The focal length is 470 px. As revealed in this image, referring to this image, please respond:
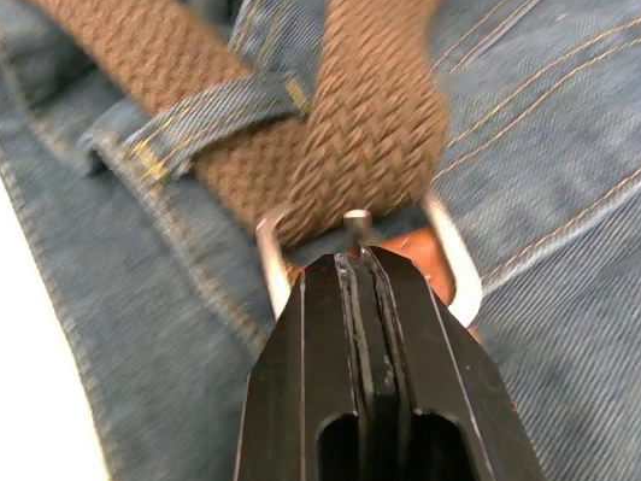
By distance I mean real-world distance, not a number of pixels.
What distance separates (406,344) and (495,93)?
0.097 m

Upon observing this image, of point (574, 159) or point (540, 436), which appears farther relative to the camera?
point (574, 159)

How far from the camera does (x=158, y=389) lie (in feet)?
0.342

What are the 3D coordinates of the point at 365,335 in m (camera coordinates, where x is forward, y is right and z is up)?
(0.066, 0.006, -0.013)

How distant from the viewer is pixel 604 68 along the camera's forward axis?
131 millimetres

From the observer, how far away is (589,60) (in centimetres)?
13.4

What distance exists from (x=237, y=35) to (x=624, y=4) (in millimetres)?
123

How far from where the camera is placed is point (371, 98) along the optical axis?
0.309 ft

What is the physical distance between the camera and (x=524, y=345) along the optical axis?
3.94 inches

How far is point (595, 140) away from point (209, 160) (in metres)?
0.098

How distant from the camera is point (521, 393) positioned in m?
0.096

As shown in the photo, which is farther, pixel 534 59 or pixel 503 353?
pixel 534 59

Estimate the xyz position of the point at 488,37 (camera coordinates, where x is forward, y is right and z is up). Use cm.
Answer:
(15.3, 5.6, 6.7)

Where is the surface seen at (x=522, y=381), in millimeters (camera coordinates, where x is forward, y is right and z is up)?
(97, 41, -29)

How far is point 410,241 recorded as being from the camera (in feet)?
0.332

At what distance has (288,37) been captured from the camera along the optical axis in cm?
13.8

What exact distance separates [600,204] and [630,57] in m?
0.053

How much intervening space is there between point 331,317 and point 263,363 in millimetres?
11

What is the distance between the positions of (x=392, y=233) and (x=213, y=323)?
4.5 cm

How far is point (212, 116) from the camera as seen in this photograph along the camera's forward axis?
0.375ft
